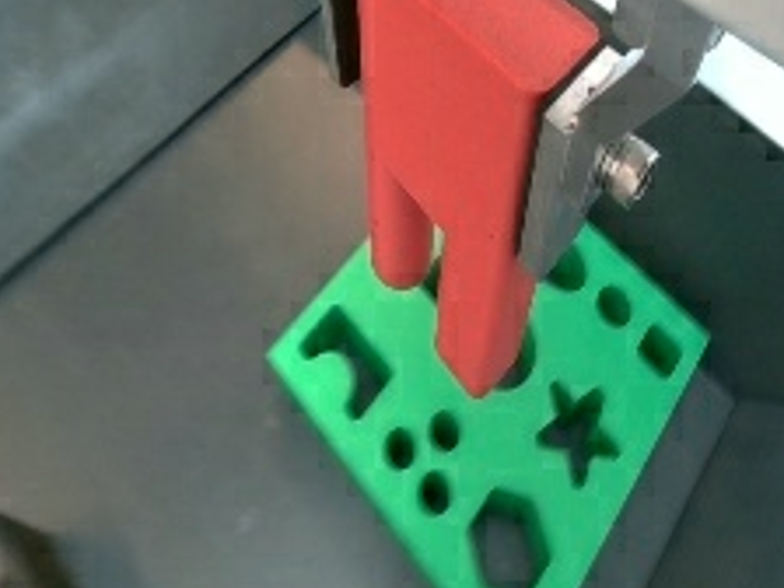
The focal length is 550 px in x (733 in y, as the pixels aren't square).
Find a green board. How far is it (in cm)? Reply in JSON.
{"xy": [505, 502], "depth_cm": 37.5}
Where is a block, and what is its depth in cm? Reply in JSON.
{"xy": [463, 50], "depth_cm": 11.4}
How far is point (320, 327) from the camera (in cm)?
40.5
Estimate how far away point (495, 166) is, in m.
0.12
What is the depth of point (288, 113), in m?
0.54
